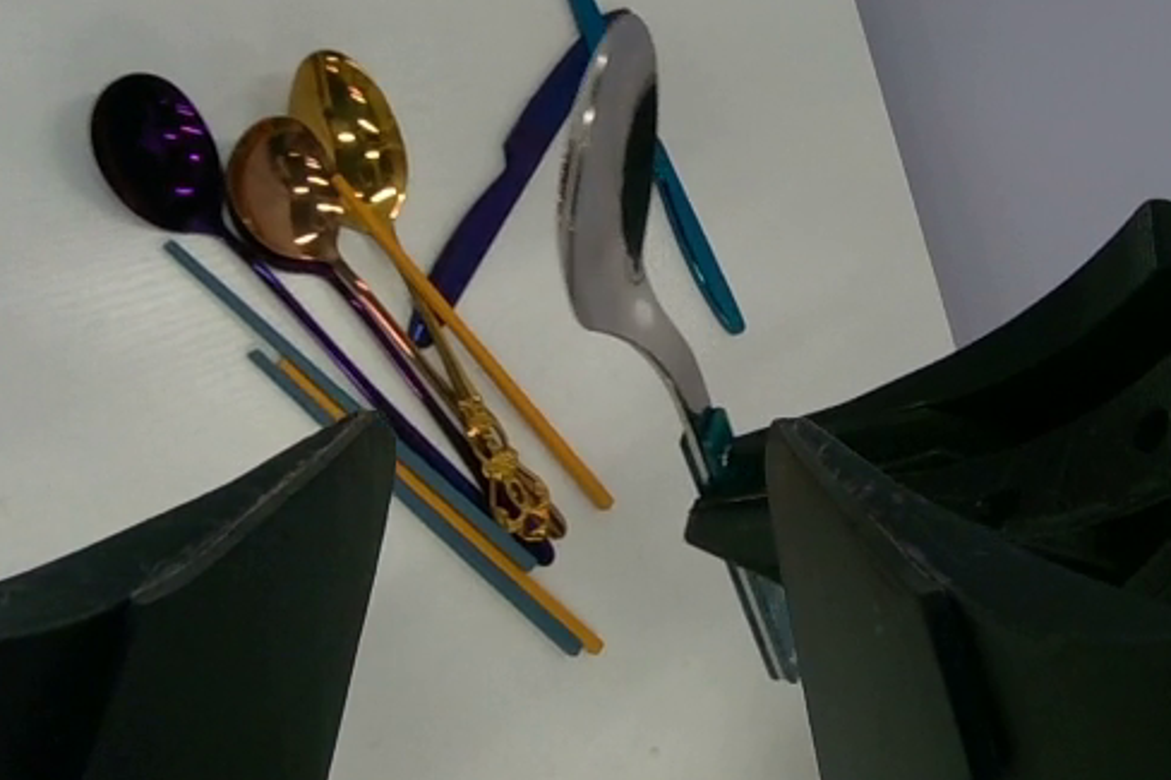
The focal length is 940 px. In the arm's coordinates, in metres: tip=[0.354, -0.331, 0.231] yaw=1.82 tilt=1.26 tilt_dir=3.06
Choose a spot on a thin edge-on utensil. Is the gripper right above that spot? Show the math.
Thin edge-on utensil: pixel (416, 493)
Spot straight below the gripper: (136, 486)
Error right in the picture ≈ 0.099 m
Error up in the picture ≈ 0.003 m
Picture right, in the arm's axes = (cos(yaw), sin(yaw)) = (cos(1.82), sin(1.82)) = (-0.247, 0.969)
Picture up, in the arm's axes = (-sin(yaw), cos(yaw)) = (-0.969, -0.247)
Move = error right × picture right + error up × picture up = 0.099 × (-0.247, 0.969) + 0.003 × (-0.969, -0.247) = (-0.027, 0.095) m
New position = tip + move = (0.354, -0.331) + (-0.027, 0.095) = (0.327, -0.236) m
Distance to move = √((-0.027)² + 0.095²) = 0.099 m
Lined up (within 0.02 m)? 0.099 ≥ 0.02, so no
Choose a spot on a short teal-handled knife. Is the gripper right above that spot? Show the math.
Short teal-handled knife: pixel (692, 241)
Spot straight below the gripper: (136, 486)
Error right in the picture ≈ 0.246 m
Error up in the picture ≈ 0.135 m
Picture right, in the arm's axes = (cos(yaw), sin(yaw)) = (cos(1.82), sin(1.82)) = (-0.247, 0.969)
Picture up, in the arm's axes = (-sin(yaw), cos(yaw)) = (-0.969, -0.247)
Move = error right × picture right + error up × picture up = 0.246 × (-0.247, 0.969) + 0.135 × (-0.969, -0.247) = (-0.192, 0.205) m
New position = tip + move = (0.354, -0.331) + (-0.192, 0.205) = (0.162, -0.126) m
Distance to move = √((-0.192)² + 0.205²) = 0.281 m
Lined up (within 0.02 m)? 0.281 ≥ 0.02, so no
